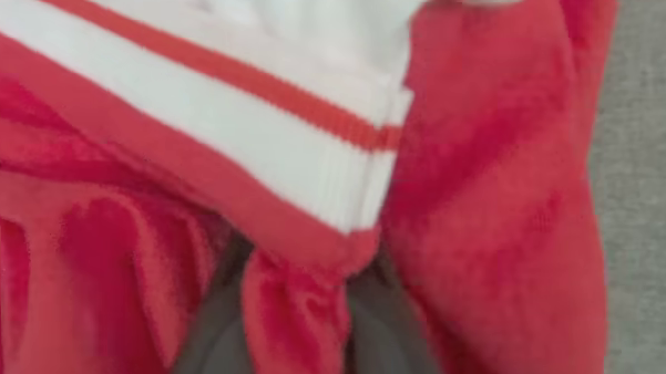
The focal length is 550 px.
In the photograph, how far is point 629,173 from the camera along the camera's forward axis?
4.61 inches

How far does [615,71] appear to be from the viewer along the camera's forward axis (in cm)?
11.5

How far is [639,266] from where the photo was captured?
0.390ft

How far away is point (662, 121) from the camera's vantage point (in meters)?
0.116

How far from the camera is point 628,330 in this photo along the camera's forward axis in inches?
4.73

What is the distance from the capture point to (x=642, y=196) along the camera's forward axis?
0.385ft
